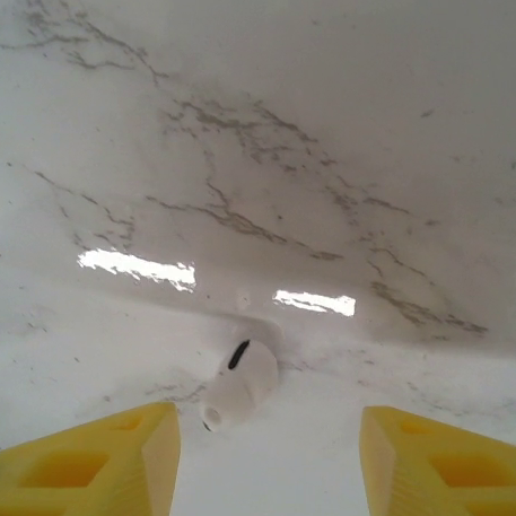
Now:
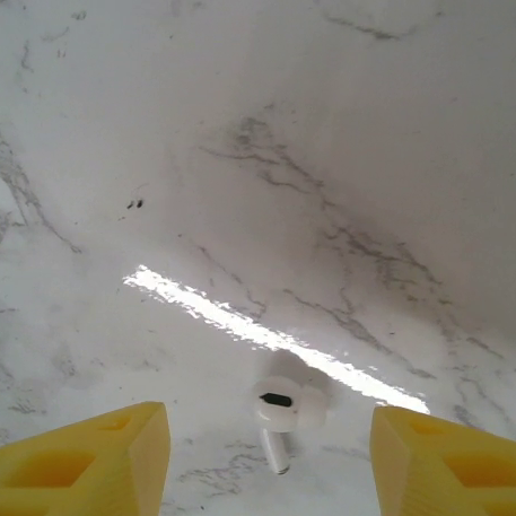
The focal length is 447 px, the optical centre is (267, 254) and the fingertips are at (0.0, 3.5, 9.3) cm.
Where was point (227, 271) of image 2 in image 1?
[75, 193]
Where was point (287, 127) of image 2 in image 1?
out of view
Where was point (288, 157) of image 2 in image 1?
[94, 27]
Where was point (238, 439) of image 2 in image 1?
[156, 382]
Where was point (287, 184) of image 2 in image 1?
[105, 64]
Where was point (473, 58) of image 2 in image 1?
out of view
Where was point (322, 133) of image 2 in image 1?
out of view
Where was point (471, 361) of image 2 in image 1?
[376, 227]
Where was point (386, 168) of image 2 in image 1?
[213, 8]
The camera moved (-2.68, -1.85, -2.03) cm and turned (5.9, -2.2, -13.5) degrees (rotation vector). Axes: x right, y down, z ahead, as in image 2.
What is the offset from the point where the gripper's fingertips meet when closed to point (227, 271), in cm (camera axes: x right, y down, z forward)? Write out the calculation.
In image 1: (75, 193)
Lens distortion: small
Corrected for the turn = (75, 193) rotated by (-5.9, 2.2, 13.5) degrees = (111, 200)
Parallax in x = 111 − 227 = -116 px
Pixels from centre = 111 − 267 = -156 px
Depth = (focal length × move right − pixels from centre × move ahead) ÷ parallax = (447 × (-2.68) − (-156) × (-2.03)) ÷ (-116) = (-1197.96 − 316.68) ÷ (-116) = -1514.64 ÷ (-116) = 13.1 cm
Right of the camera = (x − centre x) × depth ÷ focal length = (227 − 267) × 13.1 ÷ 447 = -1.2 cm
Down from the camera = (y − centre y) × depth ÷ focal length = (271 − 254) × 13.1 ÷ 447 = 0.5 cm
From the fingertips = (right, down, depth) − fingertips = (-1.2, 0.5, 13.1) − (0.0, 3.5, 9.3) = (-1.2, -3.0, 3.8) cm
Between the fingers? no
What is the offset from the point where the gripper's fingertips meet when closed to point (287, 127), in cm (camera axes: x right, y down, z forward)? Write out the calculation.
In image 1: out of view, so can't triangulate
Depth ≈ 11.6 cm
Right of the camera = (x − centre x) × depth ÷ focal length = (287 − 267) × 11.6 ÷ 447 = 0.5 cm
Down from the camera = (y − centre y) × depth ÷ focal length = (127 − 254) × 11.6 ÷ 447 = -3.3 cm
From the fingertips = (right, down, depth) − fingertips = (0.5, -3.3, 11.6) − (0.0, 3.5, 9.3) = (0.5, -6.8, 2.3) cm
Between the fingers? no
